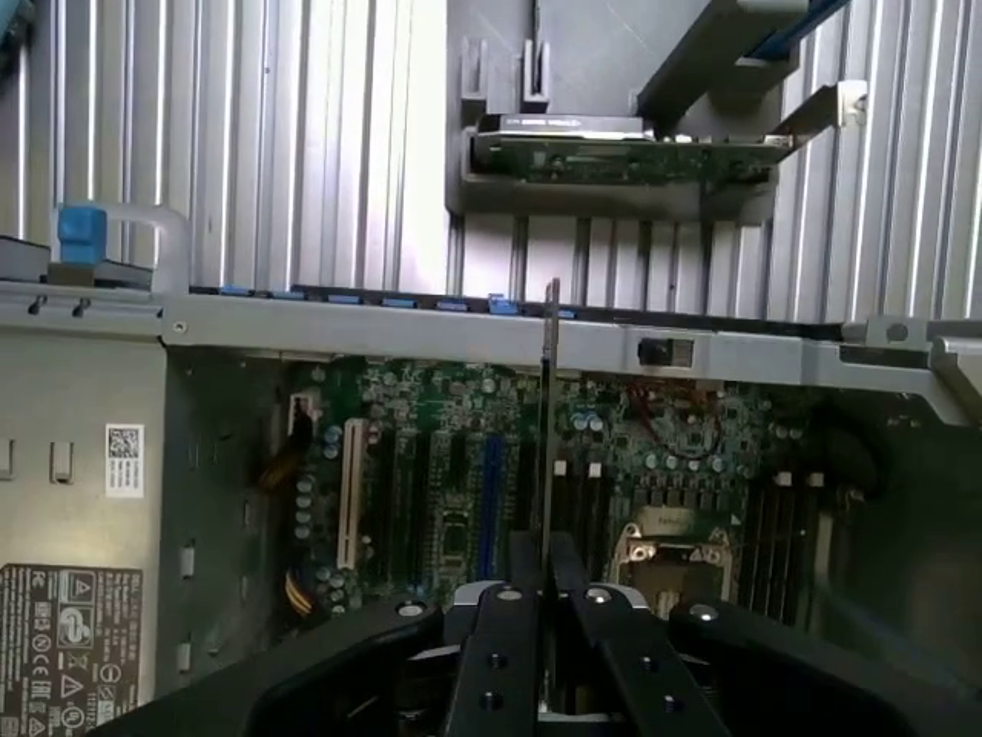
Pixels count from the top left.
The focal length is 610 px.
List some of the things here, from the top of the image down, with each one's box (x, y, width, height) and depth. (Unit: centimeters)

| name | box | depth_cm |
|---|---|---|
| open metal computer case | [0, 0, 982, 726] | 23.8 |
| green motherboard | [290, 358, 522, 258] | 36.1 |

